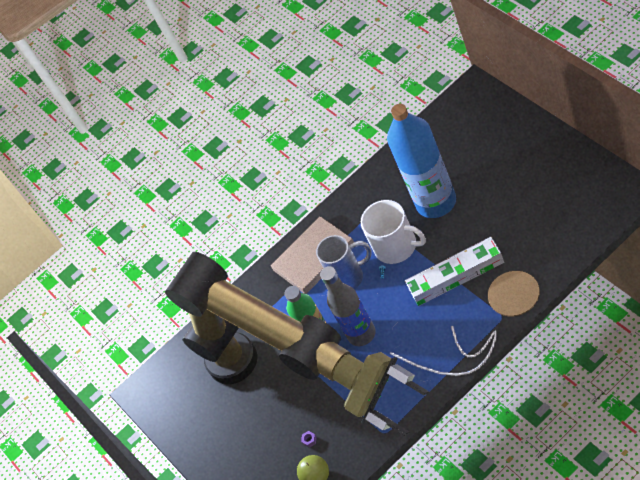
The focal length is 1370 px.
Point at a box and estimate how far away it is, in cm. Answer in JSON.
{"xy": [304, 256], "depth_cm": 288.6}
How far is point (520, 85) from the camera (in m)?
2.95
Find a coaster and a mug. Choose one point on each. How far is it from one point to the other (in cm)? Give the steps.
Coaster: pixel (513, 293), depth ≈ 270.4 cm
Mug: pixel (390, 232), depth ≈ 287.5 cm
Offset in the image plane ≈ 26.3 cm
Depth offset = 287.5 - 270.4 = 17.1 cm
Straight-line distance = √(offset in the image plane² + depth offset²) = √(26.3² + 17.1²) = 31.4 cm
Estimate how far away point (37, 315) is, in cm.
388.9
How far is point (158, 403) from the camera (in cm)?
282.1
